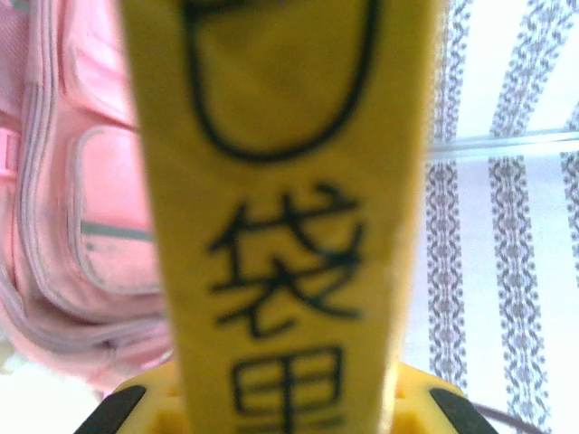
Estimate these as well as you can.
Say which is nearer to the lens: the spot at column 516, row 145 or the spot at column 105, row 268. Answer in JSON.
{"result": "spot at column 105, row 268"}
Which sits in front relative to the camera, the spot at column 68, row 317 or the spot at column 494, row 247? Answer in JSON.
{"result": "spot at column 68, row 317"}
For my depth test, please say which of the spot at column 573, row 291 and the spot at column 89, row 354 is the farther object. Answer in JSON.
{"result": "spot at column 573, row 291"}
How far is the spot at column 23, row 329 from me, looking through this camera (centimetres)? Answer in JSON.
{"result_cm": 25.4}
